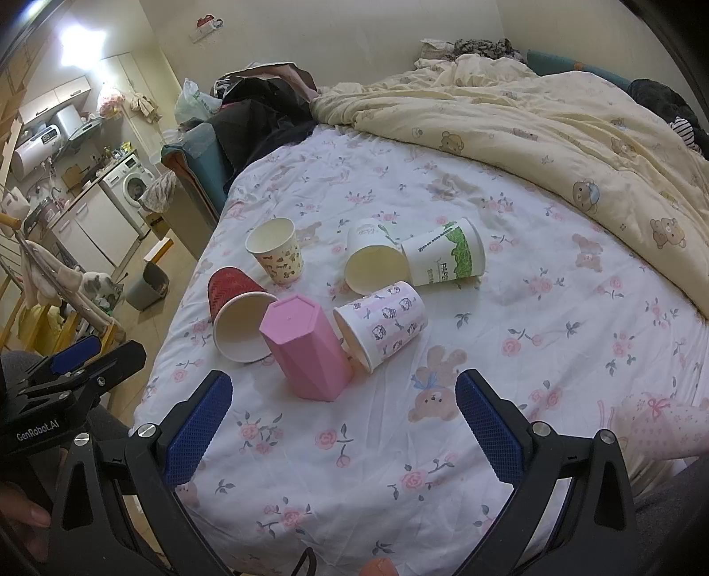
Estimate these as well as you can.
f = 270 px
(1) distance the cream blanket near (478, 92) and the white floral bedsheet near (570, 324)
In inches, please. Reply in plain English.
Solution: The actual distance between the cream blanket near (478, 92) and the white floral bedsheet near (570, 324) is close to 29.4 in.
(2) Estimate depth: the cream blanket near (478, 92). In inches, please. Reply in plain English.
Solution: From where the picture was taken, the cream blanket near (478, 92) is about 22.5 in away.
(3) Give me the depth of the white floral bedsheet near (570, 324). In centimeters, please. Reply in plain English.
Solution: The white floral bedsheet near (570, 324) has a depth from the camera of 21.1 cm.
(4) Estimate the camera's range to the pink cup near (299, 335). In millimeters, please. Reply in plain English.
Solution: Seen from the camera, the pink cup near (299, 335) lies at a depth of 198 mm.
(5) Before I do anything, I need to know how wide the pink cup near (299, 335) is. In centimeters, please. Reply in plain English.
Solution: Side to side, the width of the pink cup near (299, 335) is about 5.3 cm.
